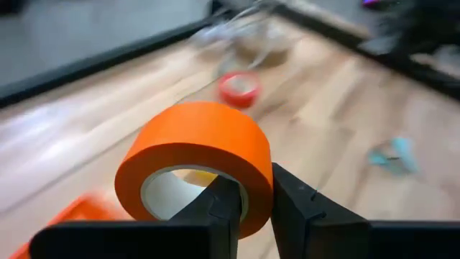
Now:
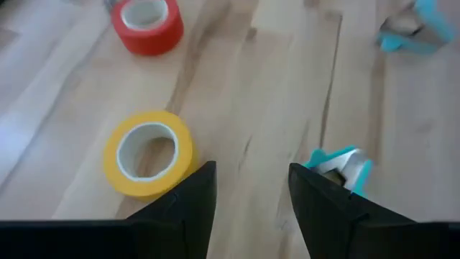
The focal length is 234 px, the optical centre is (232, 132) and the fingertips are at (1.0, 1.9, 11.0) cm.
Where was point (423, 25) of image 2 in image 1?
[399, 157]
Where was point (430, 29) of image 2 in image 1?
[402, 160]
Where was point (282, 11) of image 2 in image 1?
[317, 117]
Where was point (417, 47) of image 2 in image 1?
[392, 168]
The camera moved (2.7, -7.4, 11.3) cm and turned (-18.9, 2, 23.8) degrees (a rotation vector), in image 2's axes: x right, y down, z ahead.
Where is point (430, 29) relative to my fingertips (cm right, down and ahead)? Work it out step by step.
Match in image 1: (402, 160)
Lens distortion: small
With the camera's turn undone = (402, 160) rotated by (18.9, -2, -23.8) degrees = (381, 11)
Disparity in x = 381 - 430 = -49 px
Pixels from centre = 381 - 232 = 149 px
Depth = (focal length * move right - pixels from centre * move ahead) / disparity = (234 * 2.7 - 149 * 11.3) / (-49) = (631.8 - 1683.7) / (-49) = -1051.9 / (-49) = 21.5 cm
Right of the camera: about 18.5 cm
Down from the camera: about -9.6 cm
From the fingertips = (right, down, depth) - fingertips = (18.5, -9.6, 21.5) - (1.0, 1.9, 11.0) = (17.5, -11.5, 10.5) cm
Would the fingertips close on that exact spot? no
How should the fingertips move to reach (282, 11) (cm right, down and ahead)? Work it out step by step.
Match in image 1: (317, 117)
Lens distortion: small
With the camera's turn undone = (317, 117) rotated by (18.9, -2, -23.8) degrees = (285, 2)
Disparity in y = 2 - 11 = -9 px, too small to triangulate
Depth: about 26.6 cm
Right of the camera: about 5.8 cm
Down from the camera: about -13.9 cm
From the fingertips = (right, down, depth) - fingertips = (5.8, -13.9, 26.6) - (1.0, 1.9, 11.0) = (4.8, -15.8, 15.6) cm
Would the fingertips close on that exact spot? no
